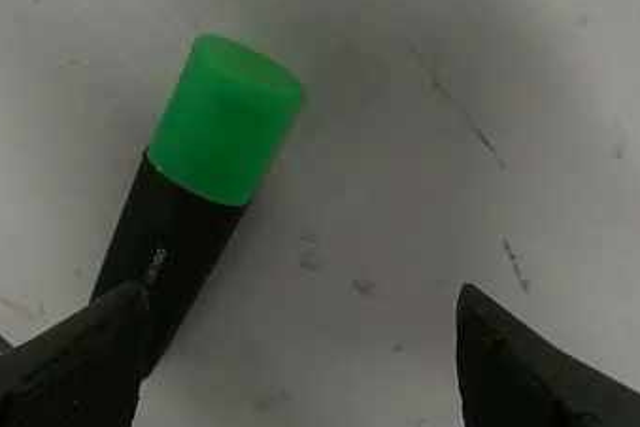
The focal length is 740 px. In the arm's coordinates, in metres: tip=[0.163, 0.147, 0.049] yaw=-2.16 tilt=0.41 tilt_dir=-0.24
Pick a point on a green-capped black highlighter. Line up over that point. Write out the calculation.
Green-capped black highlighter: at (236, 101)
Spot straight below the gripper: (330, 201)
Offset right in the image ≈ -0.018 m
Offset up in the image ≈ 0.031 m
Image right, in the arm's axes = (cos(yaw), sin(yaw)) = (cos(-2.16), sin(-2.16)) = (-0.556, -0.831)
Image up, in the arm's axes = (-sin(yaw), cos(yaw)) = (0.831, -0.556)
Move = offset right × image right + offset up × image up = -0.018 × (-0.556, -0.831) + 0.031 × (0.831, -0.556) = (0.036, -0.002) m
New position = tip + move = (0.163, 0.147) + (0.036, -0.002) = (0.199, 0.145) m
Length of the move = √(0.036² + (-0.002)²) = 0.036 m
Lined up already (within 0.02 m)? 0.036 ≥ 0.02, so no
